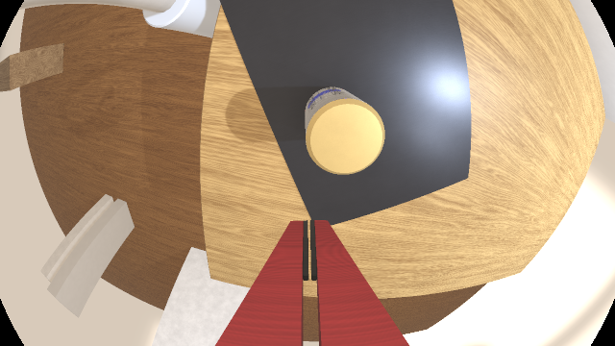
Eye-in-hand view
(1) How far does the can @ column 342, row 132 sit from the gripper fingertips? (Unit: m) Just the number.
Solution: 0.10
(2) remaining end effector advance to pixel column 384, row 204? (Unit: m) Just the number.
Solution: 0.20
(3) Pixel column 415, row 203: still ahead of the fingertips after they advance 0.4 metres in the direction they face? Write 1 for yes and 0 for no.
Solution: 0
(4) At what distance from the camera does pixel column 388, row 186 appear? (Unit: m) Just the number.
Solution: 0.34
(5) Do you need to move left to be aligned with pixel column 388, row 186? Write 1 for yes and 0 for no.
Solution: 0
